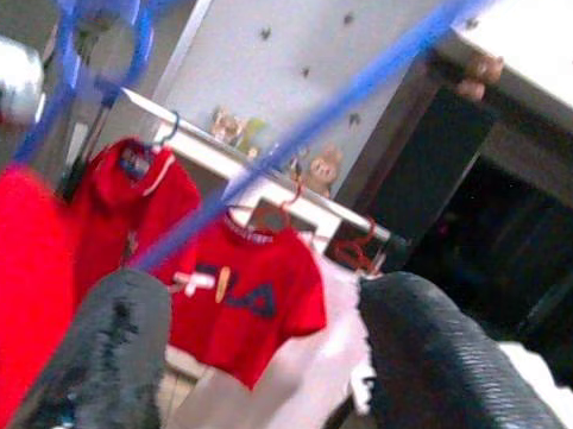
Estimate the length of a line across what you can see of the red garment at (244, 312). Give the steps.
Real span ≈ 31.7 cm
Endpoints: (215, 366), (291, 229)
Span in the image = √((291 − 215)² + (366 − 229)²) = 157 px
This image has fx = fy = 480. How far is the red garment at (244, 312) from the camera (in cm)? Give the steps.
Depth = focal length × real span / span in the image = 480 × 31.7 / 157 = 96.9 cm
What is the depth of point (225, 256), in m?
0.97
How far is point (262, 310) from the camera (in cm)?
94.5
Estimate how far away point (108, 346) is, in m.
0.07
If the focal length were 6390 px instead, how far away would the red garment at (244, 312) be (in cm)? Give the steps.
Depth = focal length × real span / span in the image = 6390 × 31.7 / 157 = 1290.2 cm
